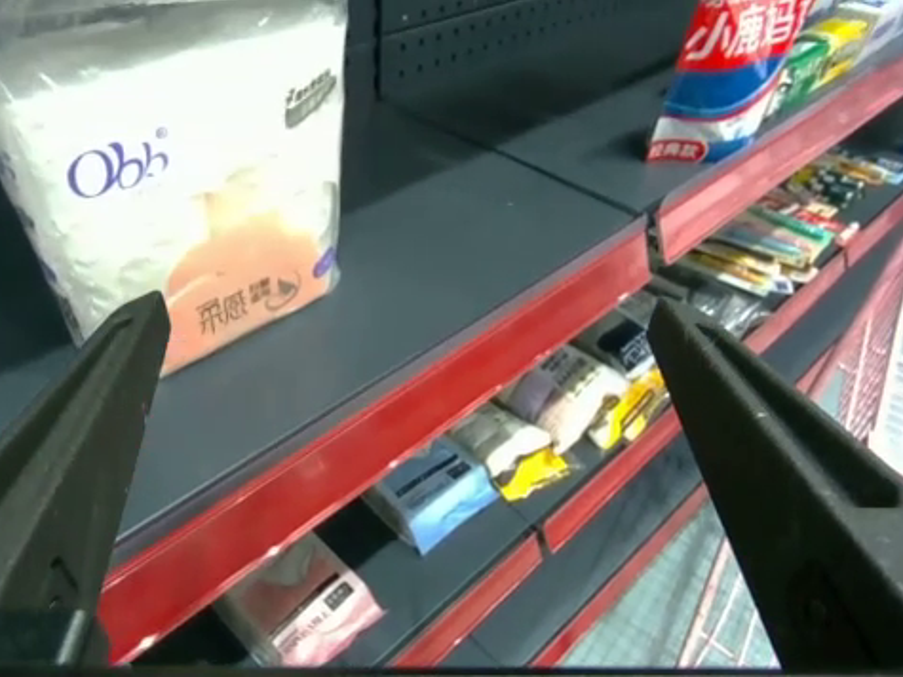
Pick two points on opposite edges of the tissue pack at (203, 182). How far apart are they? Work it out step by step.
True span ≈ 15.8 cm
Opposite edges: (2, 182), (339, 182)
Span in the image = 339 − 2 = 337 px
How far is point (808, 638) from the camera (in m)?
0.081
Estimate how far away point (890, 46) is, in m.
0.701
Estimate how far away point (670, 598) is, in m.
1.188
